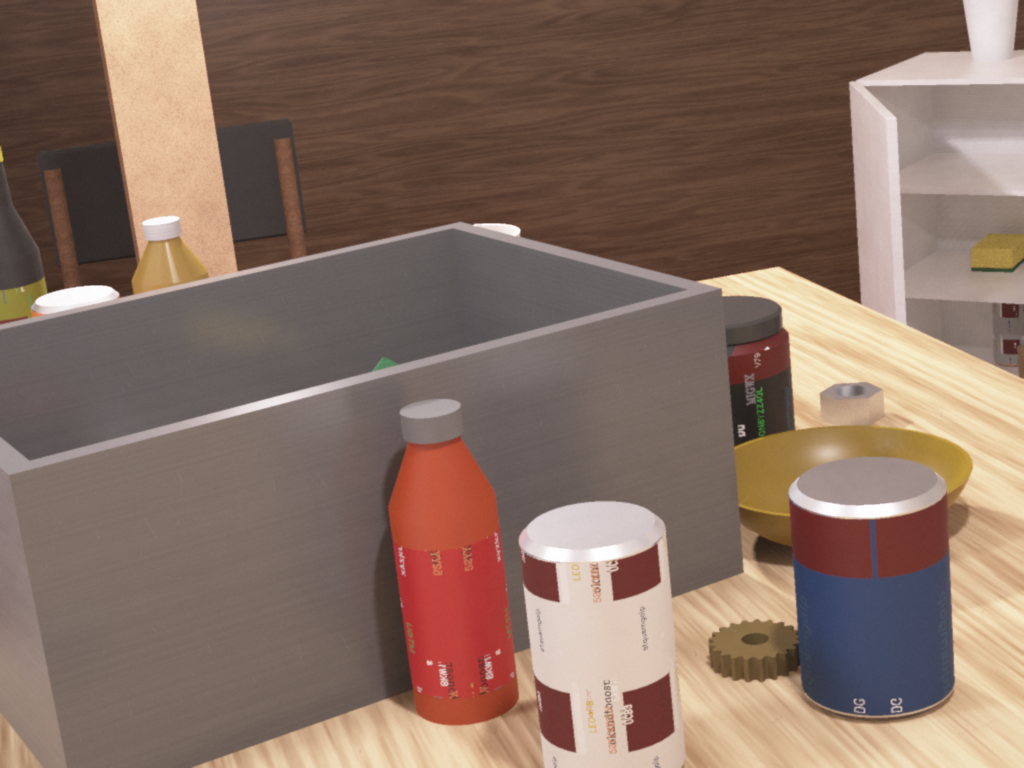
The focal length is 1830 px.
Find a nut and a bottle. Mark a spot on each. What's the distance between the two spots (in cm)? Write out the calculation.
Nut: at (852, 404), depth ~ 127.7 cm
Bottle: at (451, 573), depth ~ 89.0 cm
Difference in the image plane ~ 27.8 cm
Depth difference = 127.7 - 89.0 = 38.7 cm
Distance = sqrt(difference in the image plane**2 + depth difference**2) = sqrt(27.8**2 + 38.7**2) = 47.7 cm
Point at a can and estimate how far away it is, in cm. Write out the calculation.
Pixel: (873, 587)
Opposite edges: (866, 457), (877, 720)
Size in the image = sqrt((877 - 866)**2 + (720 - 457)**2) = 263 px
Actual size ~ 12.7 cm
Distance from the camera = focal length * actual size / size in the image = 1830 * 12.7 / 263 = 88.4 cm
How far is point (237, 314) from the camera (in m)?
1.18
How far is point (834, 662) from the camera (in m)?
0.87
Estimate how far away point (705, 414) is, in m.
1.02
